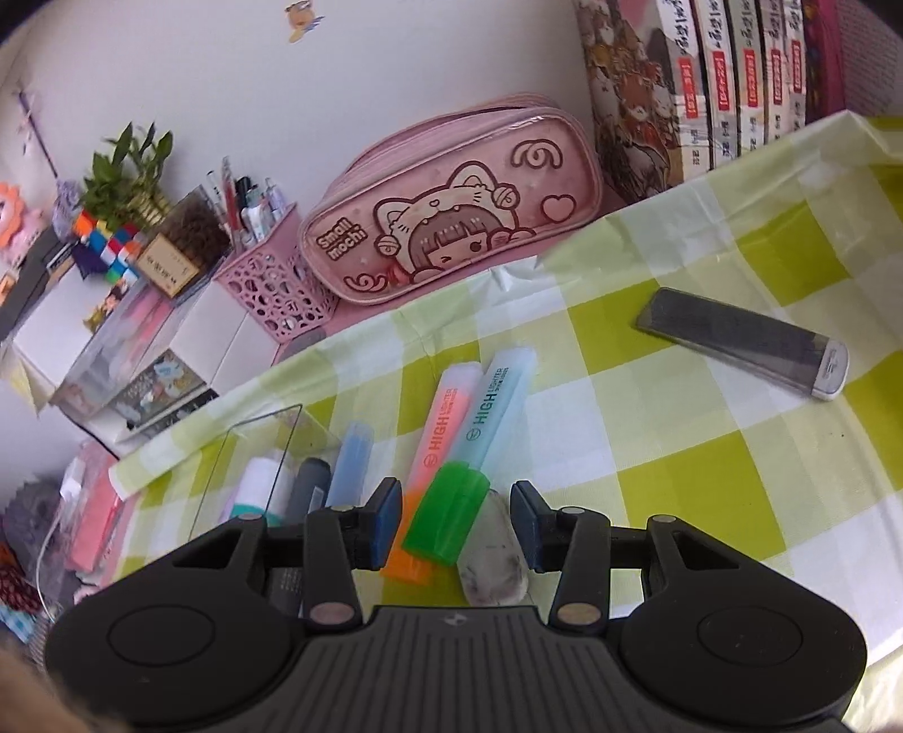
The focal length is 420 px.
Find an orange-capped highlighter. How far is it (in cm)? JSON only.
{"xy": [459, 383], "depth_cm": 21.7}
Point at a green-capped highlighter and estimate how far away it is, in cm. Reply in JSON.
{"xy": [450, 507], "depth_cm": 16.4}
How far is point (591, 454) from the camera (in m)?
0.17
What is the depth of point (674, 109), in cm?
14.8
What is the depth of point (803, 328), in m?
0.15
